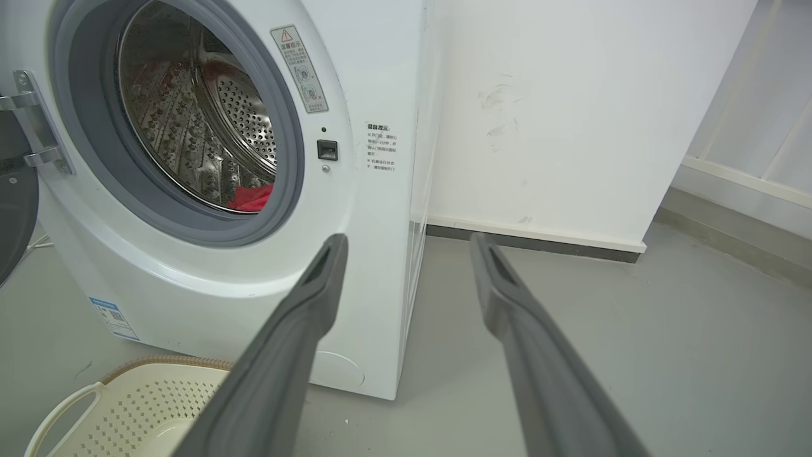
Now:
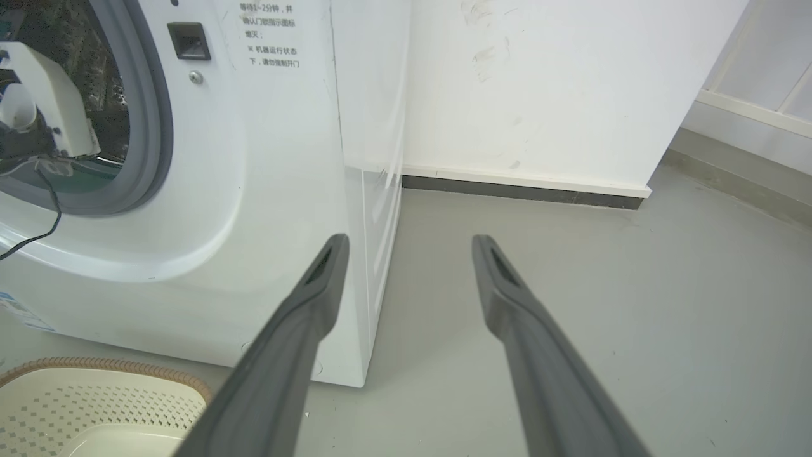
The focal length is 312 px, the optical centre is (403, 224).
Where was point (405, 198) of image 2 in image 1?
[427, 243]
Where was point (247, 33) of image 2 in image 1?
[368, 153]
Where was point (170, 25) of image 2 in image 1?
[318, 141]
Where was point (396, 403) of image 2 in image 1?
[420, 417]
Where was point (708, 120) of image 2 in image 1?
[702, 185]
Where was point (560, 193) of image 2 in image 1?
[564, 246]
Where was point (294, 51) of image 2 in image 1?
[393, 163]
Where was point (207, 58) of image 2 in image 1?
[335, 159]
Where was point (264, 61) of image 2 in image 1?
[374, 166]
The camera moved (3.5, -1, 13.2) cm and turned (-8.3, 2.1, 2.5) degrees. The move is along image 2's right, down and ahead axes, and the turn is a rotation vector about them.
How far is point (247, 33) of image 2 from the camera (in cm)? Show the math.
Match in image 1: (368, 153)
Lens distortion: small
Corrected for the turn = (368, 153) rotated by (8.3, -2.1, -2.5) degrees = (350, 105)
Shift in x = 350 − 247 = 103 px
Pixels from centre = 350 − 403 = -53 px
Depth = (focal length × move right − pixels from centre × move ahead) ÷ shift = (312 × 3.5 − (-53) × 13.2) ÷ 103 = (1092 − (-699.6)) ÷ 103 = 1791.6 ÷ 103 = 17.4 cm
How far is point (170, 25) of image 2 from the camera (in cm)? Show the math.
Match in image 1: (318, 141)
Lens distortion: too large to triangulate
Depth ≈ 18.4 cm
